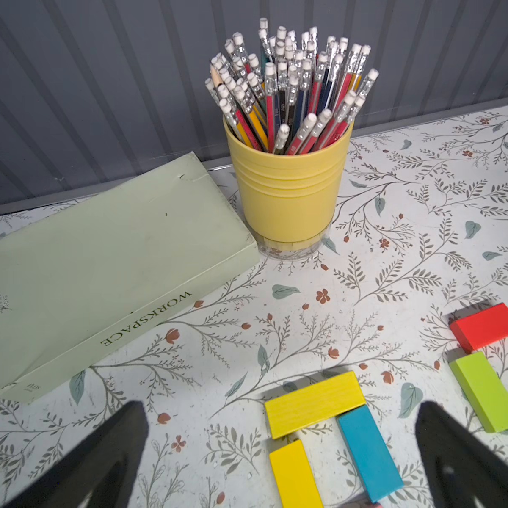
If the light blue block at (x=382, y=480) is dragged toward the red block at (x=487, y=327), which side of the light blue block at (x=382, y=480) trails, right or left? left
Claim one: the yellow block at (x=326, y=399) is longer than the pale green book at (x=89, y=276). Claim two: the yellow block at (x=326, y=399) is shorter than the pale green book. Which one can be rejected, claim one or claim two? claim one
If you wanted to hide one of these under the other, which would go on top, the pale green book or the red block at (x=487, y=327)? the pale green book
If the yellow block at (x=326, y=399) were nudged slightly to the left from the camera's view, would the yellow block at (x=326, y=399) and the pale green book end up further apart or closer together? closer together
If someone blew on the pale green book from the side facing away from the middle of the photo, which way would it drift in the image, left or right? right
Two claims: the light blue block at (x=382, y=480) is to the left of the red block at (x=487, y=327), or the light blue block at (x=382, y=480) is to the right of the red block at (x=487, y=327), from the camera's view. Which direction appears in the true claim: right or left? left
